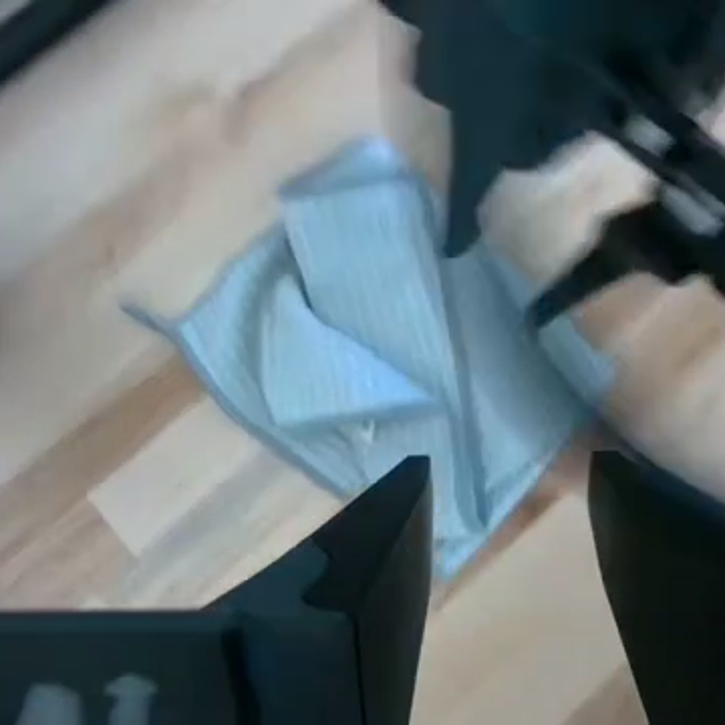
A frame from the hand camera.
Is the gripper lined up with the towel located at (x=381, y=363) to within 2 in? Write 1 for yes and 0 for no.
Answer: 0
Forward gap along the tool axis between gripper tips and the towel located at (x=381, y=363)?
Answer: 25.1 cm
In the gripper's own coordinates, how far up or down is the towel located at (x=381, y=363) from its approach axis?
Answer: down 6.7 cm
